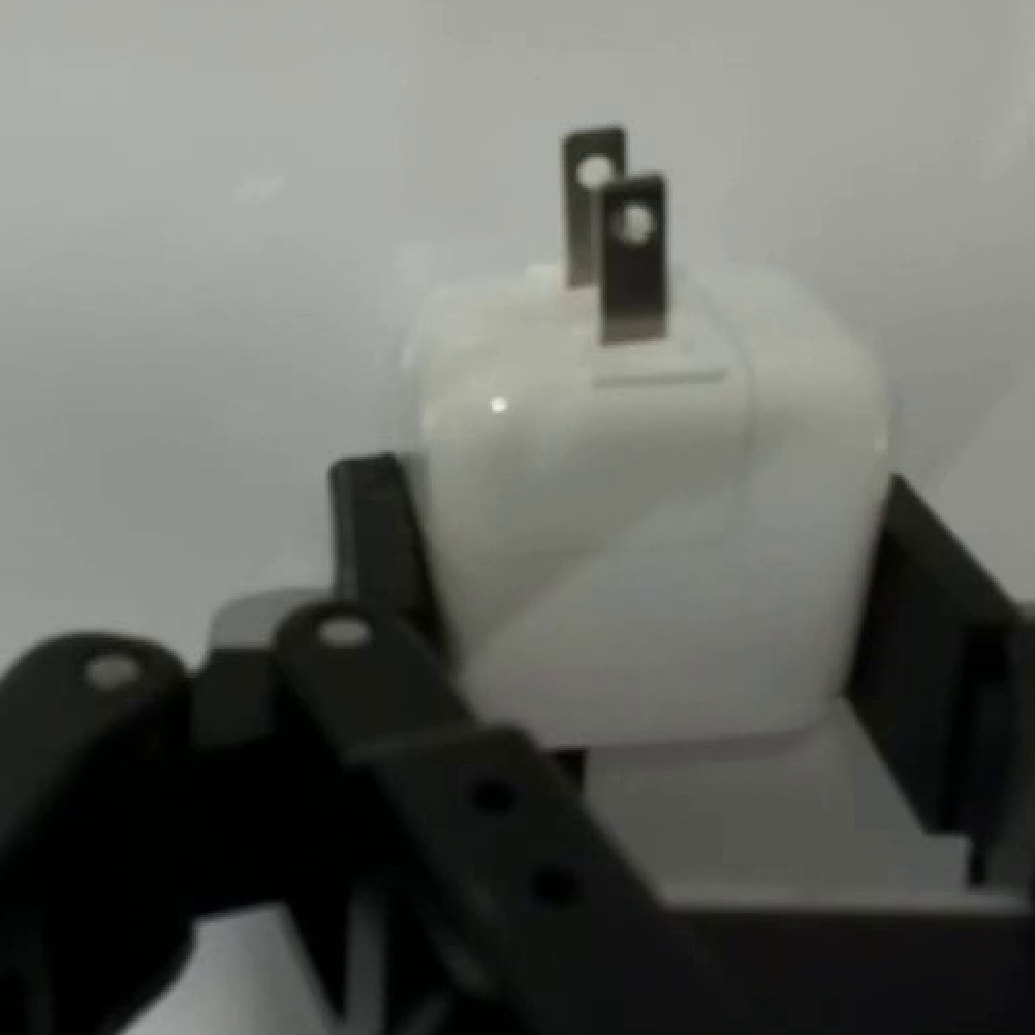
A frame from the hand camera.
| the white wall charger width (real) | 0.045 m. |
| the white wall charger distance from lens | 0.142 m. |
